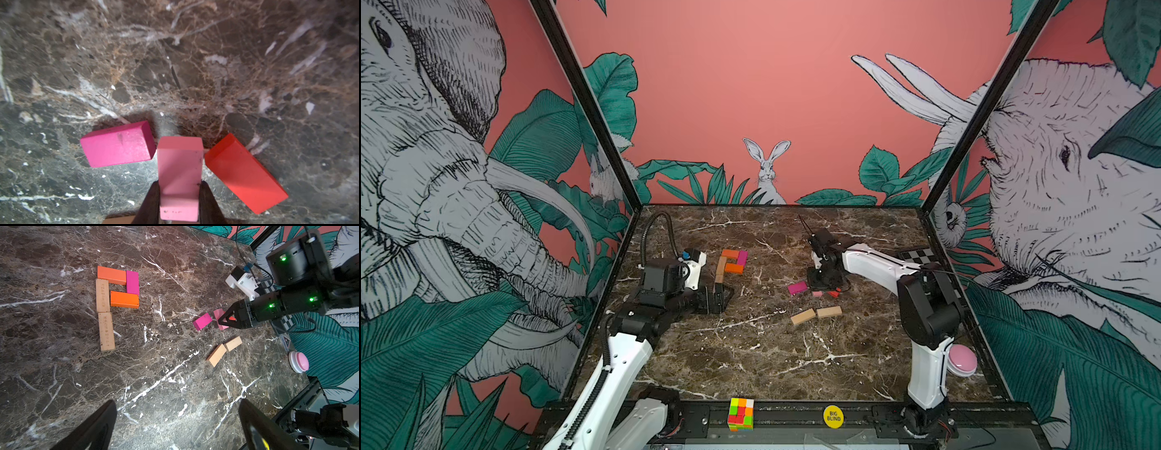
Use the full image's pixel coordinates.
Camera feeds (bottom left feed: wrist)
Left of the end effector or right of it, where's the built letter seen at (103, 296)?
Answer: Hmm, left.
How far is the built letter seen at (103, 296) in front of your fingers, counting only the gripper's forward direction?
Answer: Approx. 0.213 meters.
